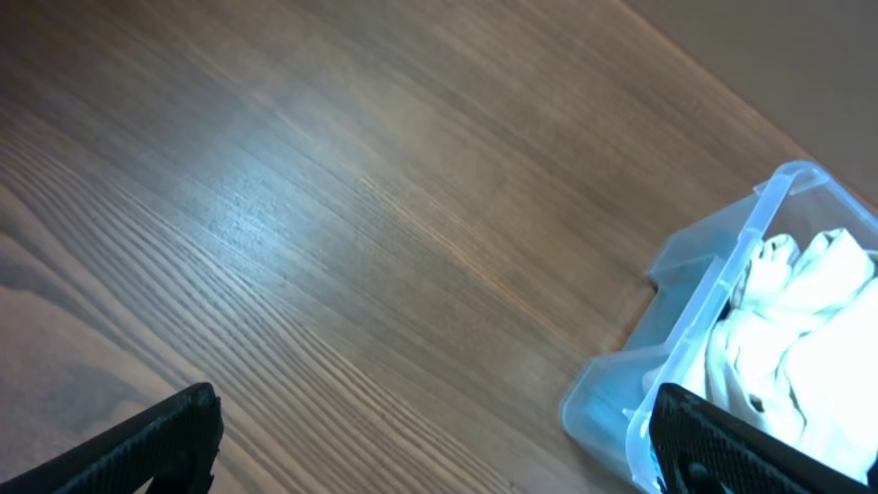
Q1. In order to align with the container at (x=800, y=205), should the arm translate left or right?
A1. With respect to the fingers, the container at (x=800, y=205) is located on the right.

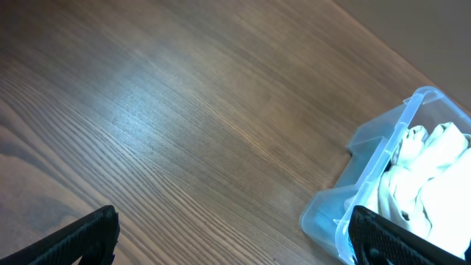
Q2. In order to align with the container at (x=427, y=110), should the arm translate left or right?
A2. With respect to the fingers, the container at (x=427, y=110) is located on the right.

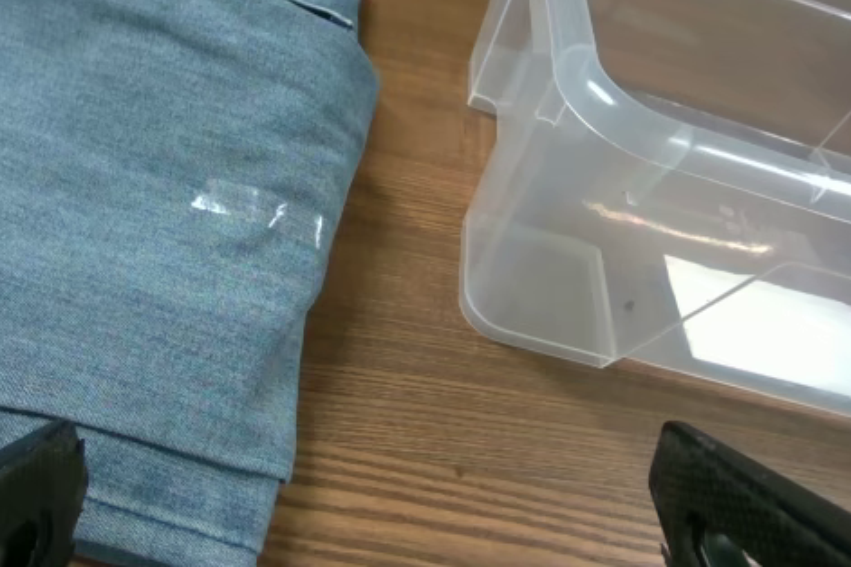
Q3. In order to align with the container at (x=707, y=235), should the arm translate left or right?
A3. With respect to the fingers, the container at (x=707, y=235) is located on the right.

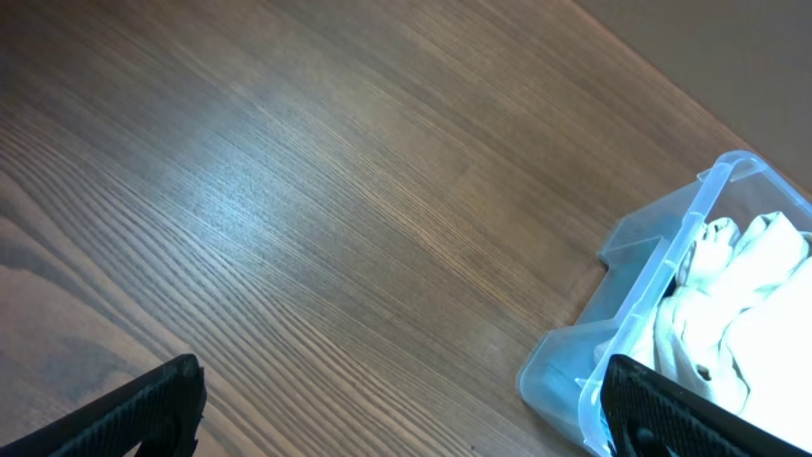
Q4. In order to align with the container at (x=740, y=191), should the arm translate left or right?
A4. With respect to the fingers, the container at (x=740, y=191) is located on the right.

